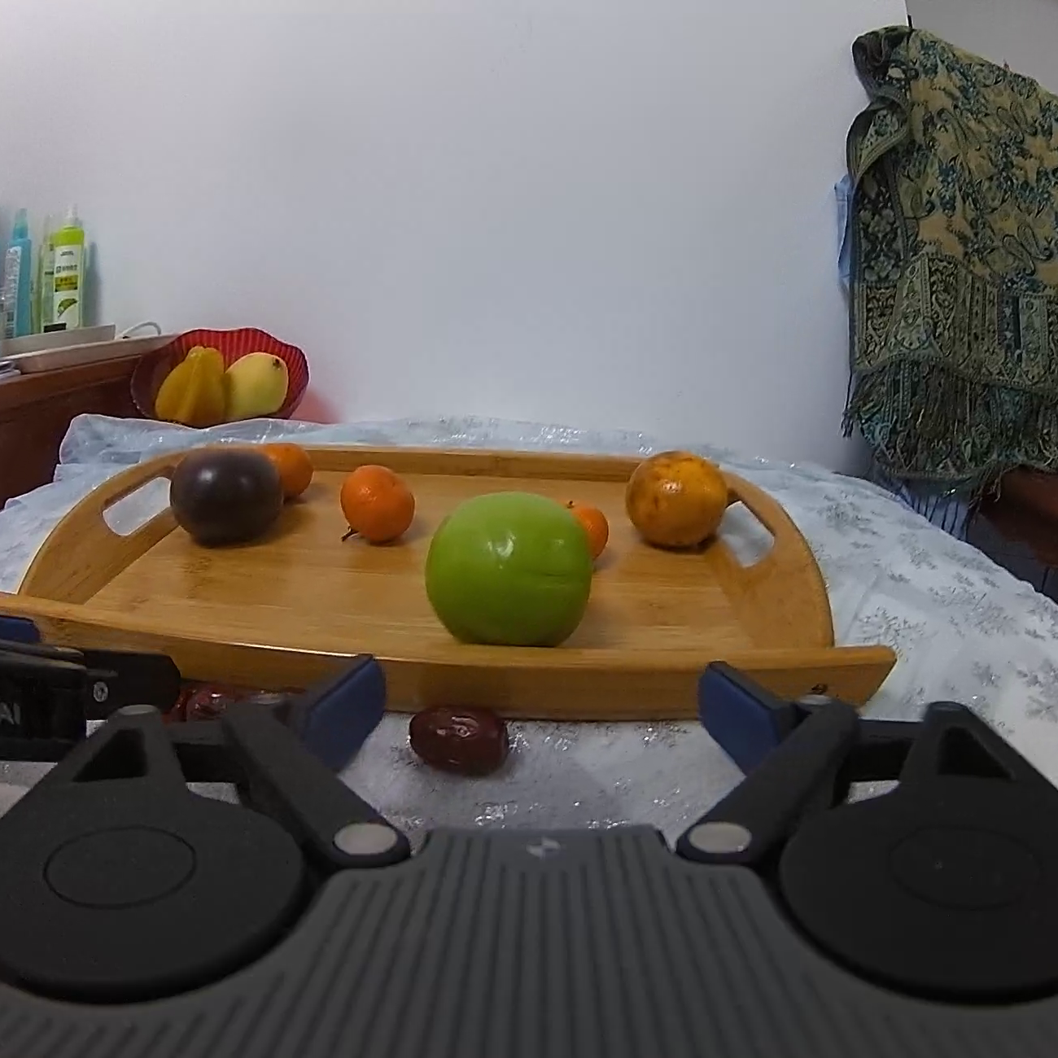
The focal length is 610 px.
How wide is the large orange seen at x=676, y=494 where the fingers would close on it? Roughly is fine. 51 mm.
Out of the red bowl seen at x=256, y=339 and the wooden tray seen at x=256, y=615, which is closer in? The wooden tray.
